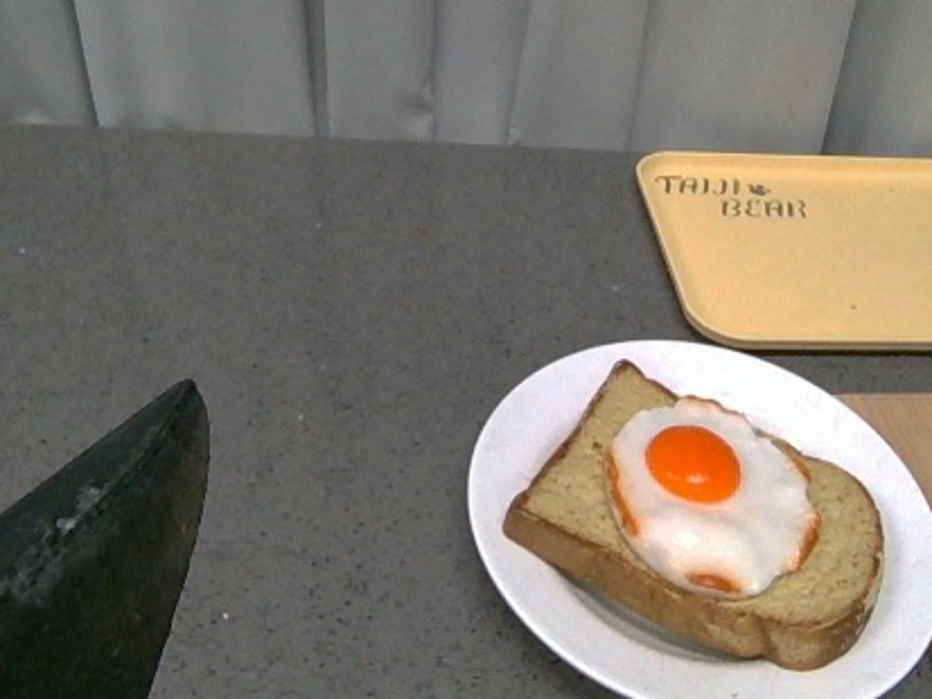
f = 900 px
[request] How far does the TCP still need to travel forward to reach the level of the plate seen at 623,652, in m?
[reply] 0.138 m
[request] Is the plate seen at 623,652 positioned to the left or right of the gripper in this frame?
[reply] Right
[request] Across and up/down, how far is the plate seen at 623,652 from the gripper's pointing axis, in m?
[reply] 0.039 m right / 0.234 m down
